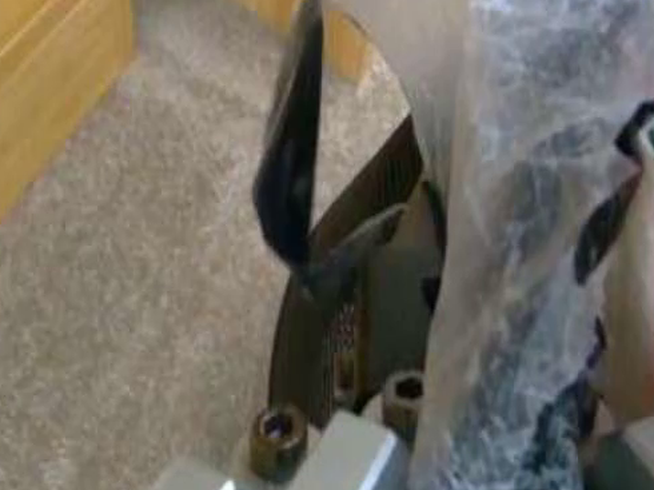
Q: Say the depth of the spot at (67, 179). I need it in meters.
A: 0.487 meters
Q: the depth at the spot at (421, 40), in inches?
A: 4.8 inches
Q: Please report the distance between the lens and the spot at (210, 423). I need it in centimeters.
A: 43.9 centimeters
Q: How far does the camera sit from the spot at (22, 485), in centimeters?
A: 39.6 centimeters
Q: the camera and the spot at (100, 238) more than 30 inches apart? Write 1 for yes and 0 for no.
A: 0
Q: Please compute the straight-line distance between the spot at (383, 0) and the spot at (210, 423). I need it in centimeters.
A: 34.8 centimeters
